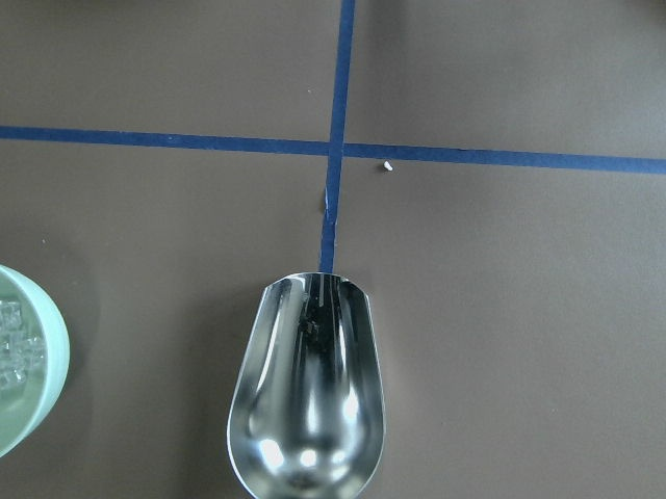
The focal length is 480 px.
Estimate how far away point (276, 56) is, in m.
0.354
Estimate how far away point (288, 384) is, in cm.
31.1
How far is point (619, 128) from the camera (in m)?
0.332
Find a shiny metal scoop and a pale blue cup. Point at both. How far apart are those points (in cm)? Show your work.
Shiny metal scoop: at (306, 416), depth ≈ 30.8 cm
Pale blue cup: at (26, 402), depth ≈ 34.7 cm
Gap across the image ≈ 20.5 cm
Depth gap = 34.7 − 30.8 = 3.9 cm
Straight-line distance = √(gap across the image² + depth gap²) = √(20.5² + 3.9²) = 20.9 cm
